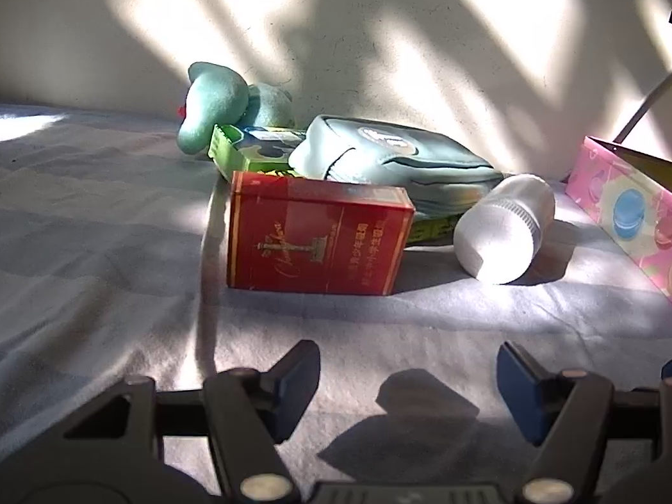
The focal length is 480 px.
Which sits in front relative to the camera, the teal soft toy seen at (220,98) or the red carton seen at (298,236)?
The nearer one is the red carton.
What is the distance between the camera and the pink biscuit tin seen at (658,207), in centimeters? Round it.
Roughly 36 centimeters from the viewpoint.
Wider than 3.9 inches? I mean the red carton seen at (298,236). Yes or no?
No
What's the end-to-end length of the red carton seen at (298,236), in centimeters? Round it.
My estimate is 9 centimeters.
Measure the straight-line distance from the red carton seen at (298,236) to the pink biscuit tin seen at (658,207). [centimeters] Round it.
Best guess: 30 centimeters.
